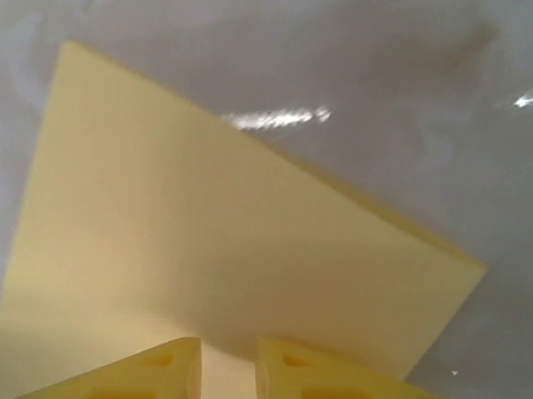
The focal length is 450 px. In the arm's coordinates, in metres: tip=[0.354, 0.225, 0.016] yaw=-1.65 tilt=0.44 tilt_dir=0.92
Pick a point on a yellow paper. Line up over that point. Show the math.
Yellow paper: pixel (167, 227)
Going straight down, the gripper lands at: (241, 341)
Gap right in the picture ≈ -0.017 m
Gap up in the picture ≈ 0.025 m
Picture right, in the arm's axes = (cos(yaw), sin(yaw)) = (cos(-1.65), sin(-1.65)) = (-0.079, -0.997)
Picture up, in the arm's axes = (-sin(yaw), cos(yaw)) = (0.997, -0.079)
Move = gap right × picture right + gap up × picture up = -0.017 × (-0.079, -0.997) + 0.025 × (0.997, -0.079) = (0.026, 0.015) m
New position = tip + move = (0.354, 0.225) + (0.026, 0.015) = (0.380, 0.240) m
Length of the move = √(0.026² + 0.015²) = 0.030 m
Lined up before the move (within 0.02 m)? 0.030 ≥ 0.02, so no
